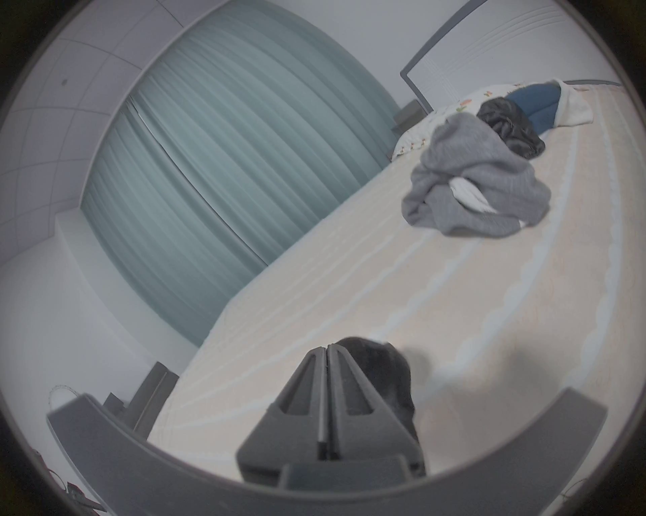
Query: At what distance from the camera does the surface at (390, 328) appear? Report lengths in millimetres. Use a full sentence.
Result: The surface at (390, 328) lies at roughly 166 millimetres from the camera.
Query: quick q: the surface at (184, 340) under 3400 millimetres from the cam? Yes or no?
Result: yes
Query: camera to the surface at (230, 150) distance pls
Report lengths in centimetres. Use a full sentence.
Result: The range from the camera to the surface at (230, 150) is 110.3 centimetres.
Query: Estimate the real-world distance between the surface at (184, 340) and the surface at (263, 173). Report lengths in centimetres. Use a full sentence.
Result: Measured point to point, the surface at (184, 340) and the surface at (263, 173) are 221.7 centimetres apart.
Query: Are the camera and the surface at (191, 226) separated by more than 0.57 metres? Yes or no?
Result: yes
